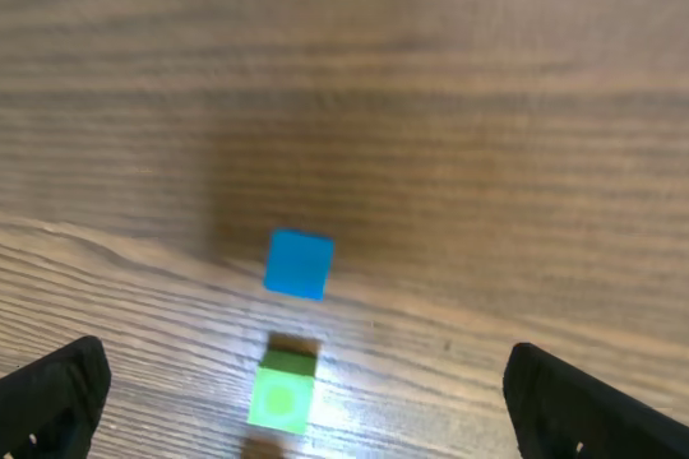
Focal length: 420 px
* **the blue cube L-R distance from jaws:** 0.4 cm left.
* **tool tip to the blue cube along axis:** 8.3 cm.
